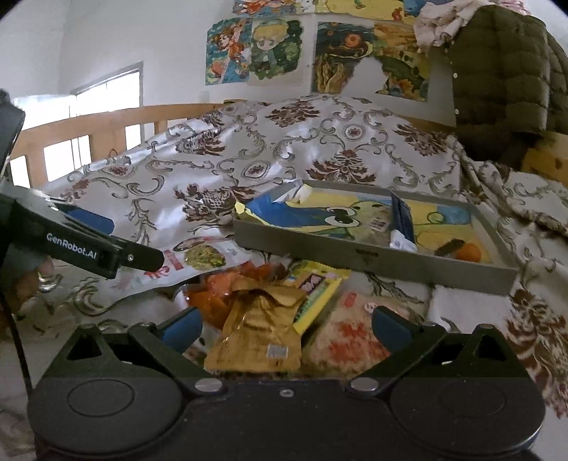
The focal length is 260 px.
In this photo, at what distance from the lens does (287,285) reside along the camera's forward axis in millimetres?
245

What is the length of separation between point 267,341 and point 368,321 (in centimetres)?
8.9

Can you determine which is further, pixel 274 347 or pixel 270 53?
pixel 270 53

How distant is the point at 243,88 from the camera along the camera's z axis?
1.131 meters

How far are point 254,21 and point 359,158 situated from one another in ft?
3.256

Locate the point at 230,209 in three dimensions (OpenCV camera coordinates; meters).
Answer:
(-0.092, -0.058, 0.424)

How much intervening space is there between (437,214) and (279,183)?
313 mm

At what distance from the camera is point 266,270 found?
263 millimetres

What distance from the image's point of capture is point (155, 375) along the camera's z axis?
55 mm

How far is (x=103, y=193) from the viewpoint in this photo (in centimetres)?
31.0

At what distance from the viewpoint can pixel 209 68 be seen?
3.649ft

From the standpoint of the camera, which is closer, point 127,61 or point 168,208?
point 168,208

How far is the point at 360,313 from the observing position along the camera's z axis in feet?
0.718

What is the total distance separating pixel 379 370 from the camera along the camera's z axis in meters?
0.061

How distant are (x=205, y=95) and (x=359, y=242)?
1305 millimetres

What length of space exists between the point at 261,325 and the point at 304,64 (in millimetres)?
1215

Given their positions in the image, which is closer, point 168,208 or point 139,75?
point 168,208

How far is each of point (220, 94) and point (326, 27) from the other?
63.0 cm

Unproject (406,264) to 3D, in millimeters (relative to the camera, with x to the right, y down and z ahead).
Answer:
(126, 21, 260)

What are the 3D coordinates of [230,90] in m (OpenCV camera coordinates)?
(-0.287, -0.774, 1.149)

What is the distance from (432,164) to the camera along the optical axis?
597mm

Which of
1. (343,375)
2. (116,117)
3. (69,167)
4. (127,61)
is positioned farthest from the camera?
(69,167)

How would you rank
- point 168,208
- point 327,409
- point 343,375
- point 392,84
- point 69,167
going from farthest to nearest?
point 69,167
point 392,84
point 168,208
point 343,375
point 327,409
